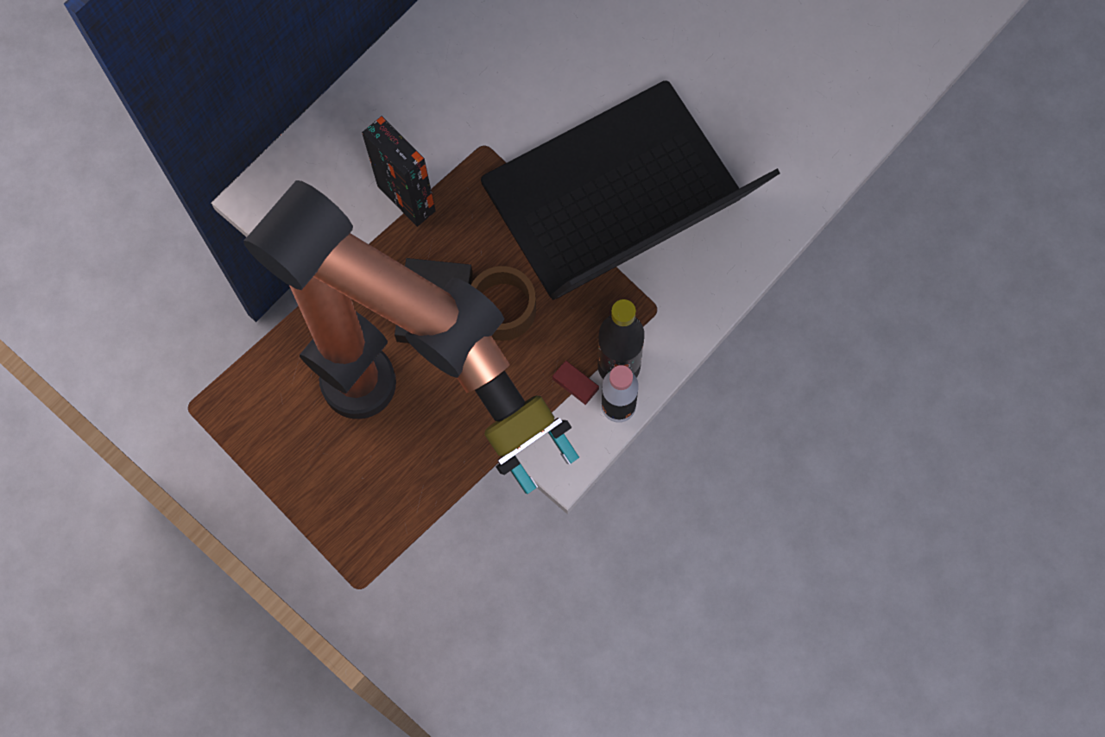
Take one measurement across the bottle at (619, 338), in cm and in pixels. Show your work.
Physical size ~ 5.8 cm
Endpoints: (598, 338), (643, 340)
Apparent size = sqrt((643 - 598)**2 + (340 - 338)**2) = 45 px
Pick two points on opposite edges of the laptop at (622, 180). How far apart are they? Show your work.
Physical size ~ 31.5 cm
Endpoints: (515, 239), (705, 136)
Apparent size = sqrt((705 - 515)**2 + (239 - 136)**2) = 216 px
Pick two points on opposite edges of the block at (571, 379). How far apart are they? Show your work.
Physical size ~ 6.0 cm
Endpoints: (558, 369), (592, 396)
Apparent size = sqrt((592 - 558)**2 + (396 - 369)**2) = 43 px
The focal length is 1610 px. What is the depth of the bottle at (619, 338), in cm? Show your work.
Depth = focal length * physical size / apparent size = 1610 * 5.8 / 45 = 207.5 cm
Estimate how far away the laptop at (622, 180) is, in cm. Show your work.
Depth = focal length * physical size / apparent size = 1610 * 31.5 / 216 = 234.8 cm
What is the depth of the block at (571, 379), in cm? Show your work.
Depth = focal length * physical size / apparent size = 1610 * 6.0 / 43 = 224.7 cm
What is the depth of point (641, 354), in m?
2.161
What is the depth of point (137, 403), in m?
2.921
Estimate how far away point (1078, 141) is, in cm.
304.7
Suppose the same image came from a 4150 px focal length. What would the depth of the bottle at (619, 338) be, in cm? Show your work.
Depth = focal length * physical size / apparent size = 4150 * 5.8 / 45 = 534.9 cm
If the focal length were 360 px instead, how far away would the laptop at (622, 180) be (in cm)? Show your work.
Depth = focal length * physical size / apparent size = 360 * 31.5 / 216 = 52.5 cm
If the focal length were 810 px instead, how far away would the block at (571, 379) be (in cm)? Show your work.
Depth = focal length * physical size / apparent size = 810 * 6.0 / 43 = 113.0 cm
